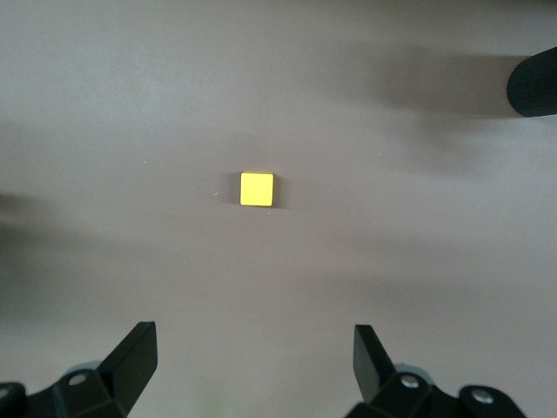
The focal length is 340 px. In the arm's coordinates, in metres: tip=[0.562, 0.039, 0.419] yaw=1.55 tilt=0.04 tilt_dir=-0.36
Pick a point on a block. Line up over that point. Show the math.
Block: at (258, 189)
Going straight down, the gripper lands at: (275, 207)
Offset right in the picture ≈ -0.026 m
Offset up in the picture ≈ 0.036 m
Picture right, in the arm's axes = (cos(yaw), sin(yaw)) = (cos(1.55), sin(1.55)) = (0.021, 1.000)
Picture up, in the arm's axes = (-sin(yaw), cos(yaw)) = (-1.000, 0.021)
Move = offset right × picture right + offset up × picture up = -0.026 × (0.021, 1.000) + 0.036 × (-1.000, 0.021) = (-0.037, -0.025) m
Target = tip + move = (0.562, 0.039) + (-0.037, -0.025) = (0.525, 0.014) m
Length of the move = √((-0.037)² + (-0.025)²) = 0.045 m
Already lined up (within 0.02 m)? 0.045 ≥ 0.02, so no
